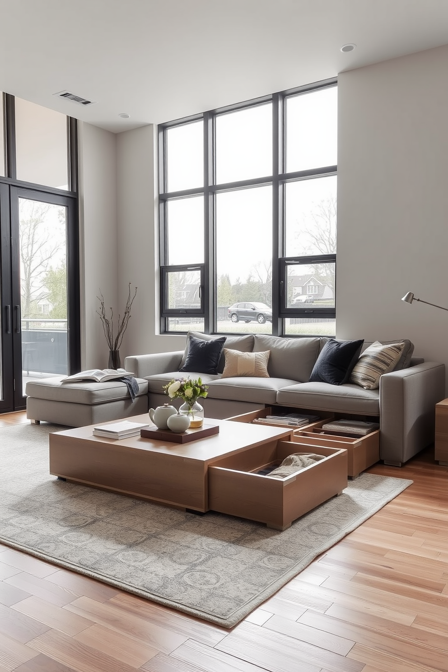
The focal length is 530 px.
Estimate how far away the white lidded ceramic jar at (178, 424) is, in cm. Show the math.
Opposite edges: (166, 423), (190, 423)
Actual size ≈ 13.1 cm
Apparent size = 190 − 166 = 24 px
Depth = focal length × actual size / apparent size = 530 × 13.1 / 24 = 289.3 cm
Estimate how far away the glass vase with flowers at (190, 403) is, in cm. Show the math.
Opposite edges: (189, 377), (189, 427)
Actual size ≈ 28.6 cm
Apparent size = 427 − 377 = 50 px
Depth = focal length × actual size / apparent size = 530 × 28.6 / 50 = 303.2 cm
